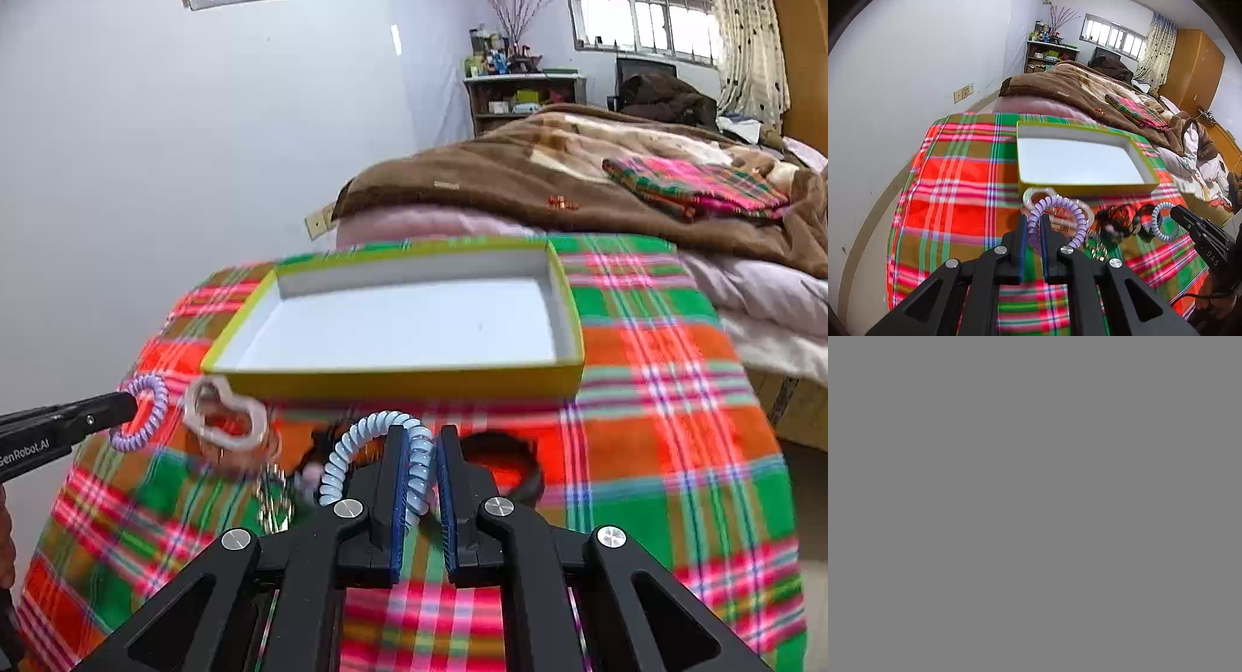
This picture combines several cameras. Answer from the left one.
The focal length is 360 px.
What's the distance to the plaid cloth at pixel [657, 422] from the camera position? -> Approx. 0.178m
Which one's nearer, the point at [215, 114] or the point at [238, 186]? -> The point at [215, 114]
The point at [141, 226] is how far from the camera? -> Approx. 0.749m
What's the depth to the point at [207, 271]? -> Approx. 0.968m
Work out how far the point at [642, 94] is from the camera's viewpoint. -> Approx. 1.450m
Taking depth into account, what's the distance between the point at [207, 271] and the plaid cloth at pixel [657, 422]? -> Approx. 1.134m
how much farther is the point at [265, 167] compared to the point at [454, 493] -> Approx. 0.966m
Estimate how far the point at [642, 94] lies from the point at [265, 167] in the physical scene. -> Approx. 2.048m
